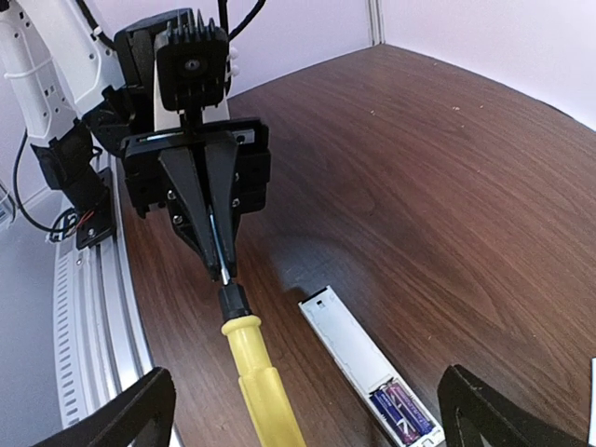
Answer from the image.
Input: please estimate depth for pixel (564,296)
Give it in metres. No need to be exact.
Output: About 0.22 m
Input: I'm wondering how far pixel (258,185) is from pixel (125,144). Give it in metres. No need to be exact.
Output: About 0.10 m
Input: Is pixel (146,337) nearer to the camera than pixel (258,185), or the other way round?
Output: Pixel (258,185)
Input: Find the distance between pixel (146,337) and pixel (564,296). Give it in metres. No need to be exact.
Output: About 0.40 m
Input: Where along the depth axis is pixel (220,219), counting from the camera in metres? No need to be exact.
Output: About 0.16 m
Input: Please verify whether the lens is less than 0.1 m from pixel (500,268). (yes/no)
Output: No
Input: closer to camera: pixel (125,144) or pixel (521,164)?
Output: Pixel (125,144)
